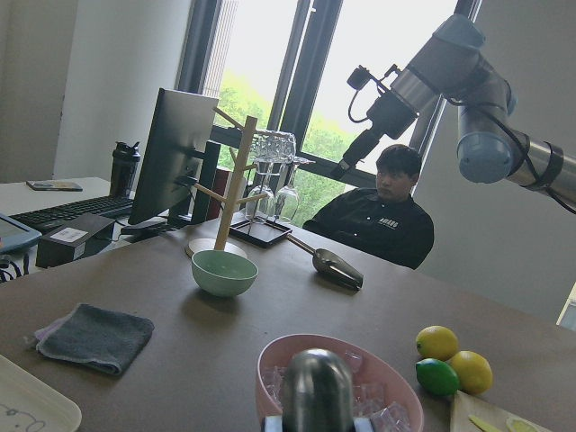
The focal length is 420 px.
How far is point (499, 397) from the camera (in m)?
0.828
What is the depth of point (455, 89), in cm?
68.9
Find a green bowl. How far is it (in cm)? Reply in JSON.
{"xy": [219, 281], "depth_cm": 80.2}
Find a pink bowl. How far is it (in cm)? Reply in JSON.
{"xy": [281, 350], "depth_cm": 54.7}
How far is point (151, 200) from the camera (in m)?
0.912
